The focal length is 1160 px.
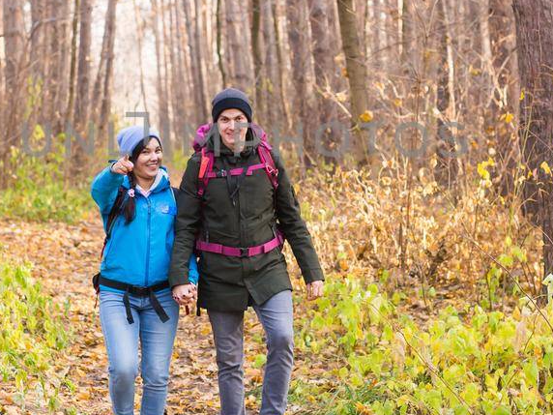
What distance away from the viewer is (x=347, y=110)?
1007 centimetres

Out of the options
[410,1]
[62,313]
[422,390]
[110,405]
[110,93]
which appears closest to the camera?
[422,390]

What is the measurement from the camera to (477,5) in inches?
516

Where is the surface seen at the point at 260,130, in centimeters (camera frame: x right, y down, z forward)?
(-8, -39, 582)

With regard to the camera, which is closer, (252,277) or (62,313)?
(252,277)

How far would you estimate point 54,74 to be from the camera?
19.8 metres

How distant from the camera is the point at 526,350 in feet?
18.5

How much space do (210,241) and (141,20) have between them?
174 feet

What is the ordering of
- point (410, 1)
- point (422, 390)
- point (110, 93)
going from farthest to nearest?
1. point (110, 93)
2. point (410, 1)
3. point (422, 390)

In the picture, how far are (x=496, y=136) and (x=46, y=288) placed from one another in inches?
149

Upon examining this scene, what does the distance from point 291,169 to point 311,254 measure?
29.4ft

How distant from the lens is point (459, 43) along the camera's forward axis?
35.4ft

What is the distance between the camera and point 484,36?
918 centimetres

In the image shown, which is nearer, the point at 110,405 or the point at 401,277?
the point at 110,405

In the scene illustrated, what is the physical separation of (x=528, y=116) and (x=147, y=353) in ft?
9.64

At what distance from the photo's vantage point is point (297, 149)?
14.5 m

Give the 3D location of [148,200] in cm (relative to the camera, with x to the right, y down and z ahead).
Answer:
(-64, -4, 577)

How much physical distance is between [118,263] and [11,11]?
1353 cm

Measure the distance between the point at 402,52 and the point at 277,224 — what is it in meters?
5.10

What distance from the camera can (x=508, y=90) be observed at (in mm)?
10078

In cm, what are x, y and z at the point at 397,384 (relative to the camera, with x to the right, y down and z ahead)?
(59, 86, 577)

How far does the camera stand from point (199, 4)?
30.5 metres

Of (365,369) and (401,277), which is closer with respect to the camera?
(365,369)
